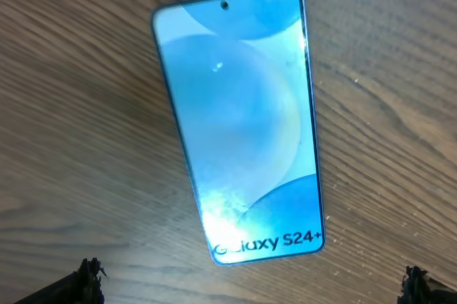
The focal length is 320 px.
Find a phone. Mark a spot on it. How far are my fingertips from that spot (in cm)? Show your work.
Where the fingertips would meet: pixel (252, 287), depth ≈ 9.5 cm
Phone: pixel (231, 42), depth ≈ 15.9 cm
Forward = object depth - fingertip depth = 15.9 - 9.5 = 6.4 cm
Right of the fingertips ≈ -1.1 cm
Down from the fingertips ≈ -10.0 cm
Total distance = √(forward² + right² + down²) = √(6.4² + (-1.1)² + (-10.0)²) = 11.9 cm
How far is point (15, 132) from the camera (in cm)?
18.3
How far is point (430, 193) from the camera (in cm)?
20.6
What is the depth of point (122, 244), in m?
0.215
